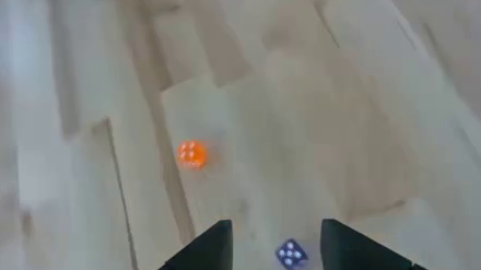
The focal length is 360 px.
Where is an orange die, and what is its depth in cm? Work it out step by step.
Position in the image: (194, 154)
Opposite edges: (178, 154), (208, 154)
Size in pixels = 208 − 178 = 30 px
Physical size ≈ 2.0 cm
Depth = focal length × physical size / size in pixels = 360 × 2.0 / 30 = 24.0 cm
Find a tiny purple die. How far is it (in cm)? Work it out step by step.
Position in the image: (291, 254)
Opposite edges: (282, 245), (302, 268)
Size in pixels = √((302 − 282)² + (268 − 245)²) = 30 px
Physical size ≈ 1.7 cm
Depth = focal length × physical size / size in pixels = 360 × 1.7 / 30 = 20.4 cm
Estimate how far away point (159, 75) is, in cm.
27.5
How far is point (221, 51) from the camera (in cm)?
26.6
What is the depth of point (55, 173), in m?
0.271
